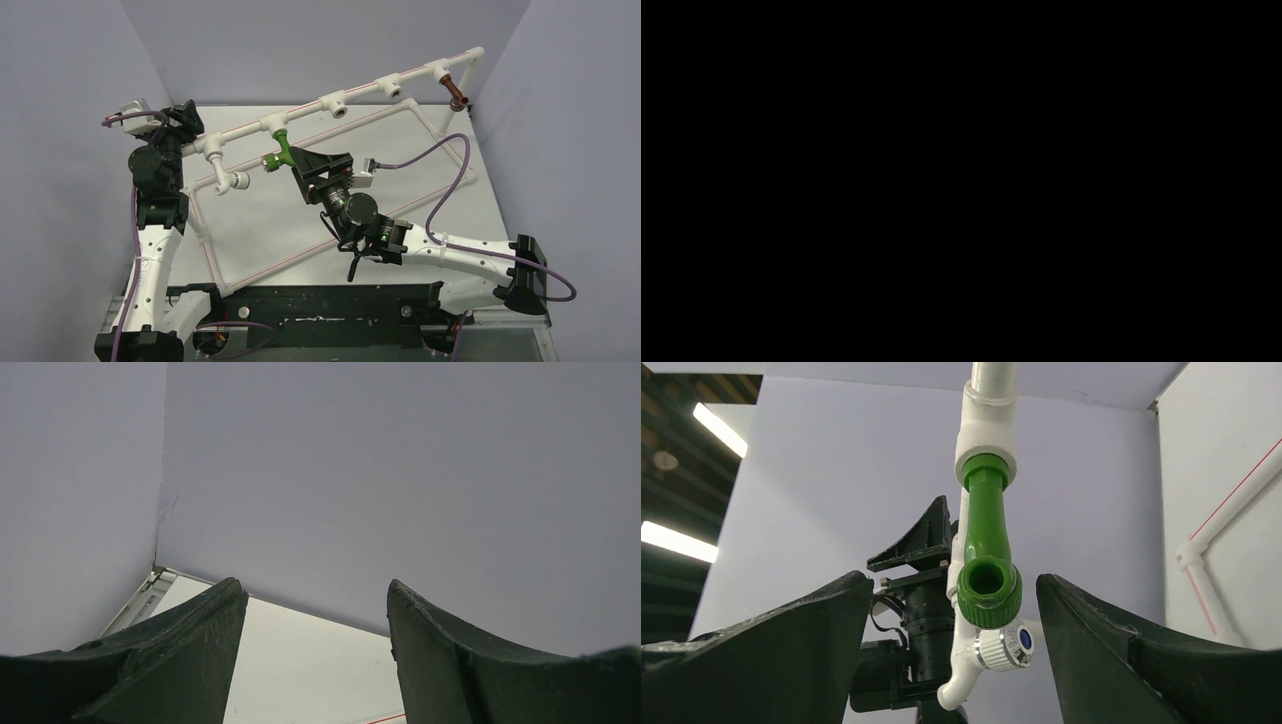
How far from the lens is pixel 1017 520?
703 mm

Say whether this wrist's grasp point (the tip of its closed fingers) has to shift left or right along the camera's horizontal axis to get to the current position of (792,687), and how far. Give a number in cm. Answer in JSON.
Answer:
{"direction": "left", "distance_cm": 3.8}

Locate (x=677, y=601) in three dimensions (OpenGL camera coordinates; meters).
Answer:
(-1.803, -0.384, -2.061)

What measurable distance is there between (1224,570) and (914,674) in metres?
0.47

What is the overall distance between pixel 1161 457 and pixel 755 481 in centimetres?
89.6

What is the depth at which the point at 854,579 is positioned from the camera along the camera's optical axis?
13.1cm

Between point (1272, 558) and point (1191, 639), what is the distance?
0.47 metres

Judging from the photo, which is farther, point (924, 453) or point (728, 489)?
point (728, 489)

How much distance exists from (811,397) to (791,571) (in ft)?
1.44

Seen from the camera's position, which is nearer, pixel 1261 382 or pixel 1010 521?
pixel 1261 382

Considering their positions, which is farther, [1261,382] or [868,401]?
[868,401]

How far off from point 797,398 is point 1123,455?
801mm

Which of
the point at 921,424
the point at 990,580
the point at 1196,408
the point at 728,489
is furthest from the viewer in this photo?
the point at 728,489

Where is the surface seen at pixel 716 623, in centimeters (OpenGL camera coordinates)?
(-48.8, -16.6, -65.1)

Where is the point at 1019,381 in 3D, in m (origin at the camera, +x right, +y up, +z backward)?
(0.139, 0.368, -0.744)

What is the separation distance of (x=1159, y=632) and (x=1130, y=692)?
0.02 meters

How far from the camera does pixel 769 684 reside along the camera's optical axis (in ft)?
0.23

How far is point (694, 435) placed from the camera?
2064 millimetres

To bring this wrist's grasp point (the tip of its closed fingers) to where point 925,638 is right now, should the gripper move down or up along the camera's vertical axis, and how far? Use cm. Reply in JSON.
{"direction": "down", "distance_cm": 8.7}

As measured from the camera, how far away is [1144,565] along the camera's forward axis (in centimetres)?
68.2

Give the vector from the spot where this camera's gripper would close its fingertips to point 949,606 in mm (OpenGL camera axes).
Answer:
(-8, -55, -223)

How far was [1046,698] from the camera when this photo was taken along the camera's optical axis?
1.989 ft

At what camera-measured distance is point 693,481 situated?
208.9 centimetres

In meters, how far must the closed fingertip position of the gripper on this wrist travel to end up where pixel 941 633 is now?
0.22

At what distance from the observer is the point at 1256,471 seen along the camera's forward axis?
42.0cm

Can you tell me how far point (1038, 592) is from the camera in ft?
0.48

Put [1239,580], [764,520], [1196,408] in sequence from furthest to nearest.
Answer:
[764,520] → [1196,408] → [1239,580]
